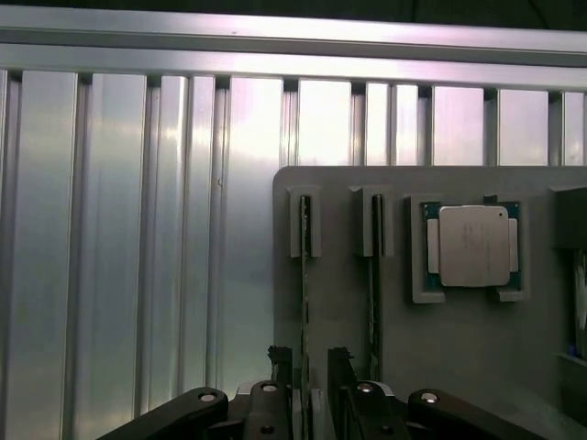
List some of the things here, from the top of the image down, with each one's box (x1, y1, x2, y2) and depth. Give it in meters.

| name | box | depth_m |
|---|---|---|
| gray plastic holder | [273, 167, 587, 412] | 0.201 |
| gray plastic holder | [350, 185, 393, 257] | 0.179 |
| gray plastic holder | [288, 185, 321, 258] | 0.183 |

